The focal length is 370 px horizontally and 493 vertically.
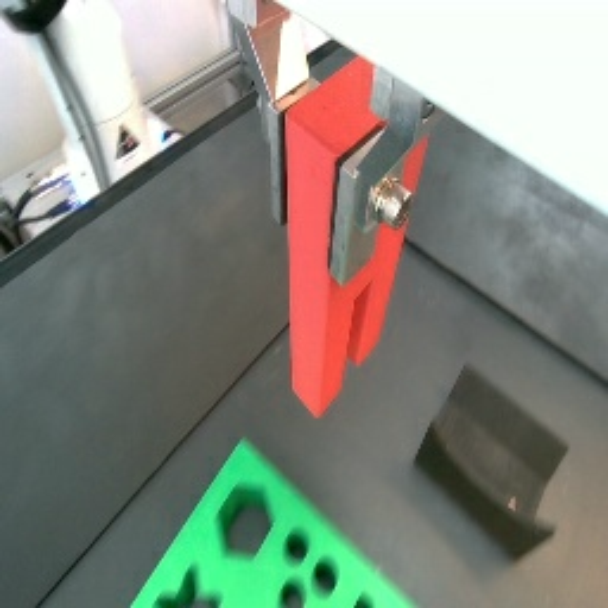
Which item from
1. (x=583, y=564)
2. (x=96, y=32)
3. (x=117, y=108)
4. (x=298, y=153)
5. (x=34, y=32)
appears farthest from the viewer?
(x=117, y=108)

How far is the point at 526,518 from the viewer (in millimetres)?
332

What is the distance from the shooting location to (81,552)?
1.248 feet

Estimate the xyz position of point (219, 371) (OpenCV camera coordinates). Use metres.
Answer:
(-0.096, 0.061, 0.463)

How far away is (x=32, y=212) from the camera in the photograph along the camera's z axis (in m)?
0.606

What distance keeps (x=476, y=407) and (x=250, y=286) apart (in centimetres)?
29.8

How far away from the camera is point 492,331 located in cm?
51.0

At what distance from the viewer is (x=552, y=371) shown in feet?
1.565

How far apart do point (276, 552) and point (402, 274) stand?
13.93 inches

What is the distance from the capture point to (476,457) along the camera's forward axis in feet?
1.375

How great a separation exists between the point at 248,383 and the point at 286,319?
0.278 ft

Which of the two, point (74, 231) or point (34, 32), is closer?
point (74, 231)

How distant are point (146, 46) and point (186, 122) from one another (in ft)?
0.501

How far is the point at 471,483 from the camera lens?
36.2 cm

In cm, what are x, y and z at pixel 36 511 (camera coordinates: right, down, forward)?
(-25.4, 15.0, 35.9)

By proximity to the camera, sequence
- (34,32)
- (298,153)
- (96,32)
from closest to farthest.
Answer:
(298,153), (34,32), (96,32)

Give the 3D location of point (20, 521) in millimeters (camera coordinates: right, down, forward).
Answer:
(-264, 154, 352)

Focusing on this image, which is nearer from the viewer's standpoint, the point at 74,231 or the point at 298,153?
the point at 298,153

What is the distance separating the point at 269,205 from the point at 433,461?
31.0 centimetres

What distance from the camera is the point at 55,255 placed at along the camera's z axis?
37.1 cm

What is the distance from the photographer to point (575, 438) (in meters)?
0.434

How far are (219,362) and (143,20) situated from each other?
28.48 inches
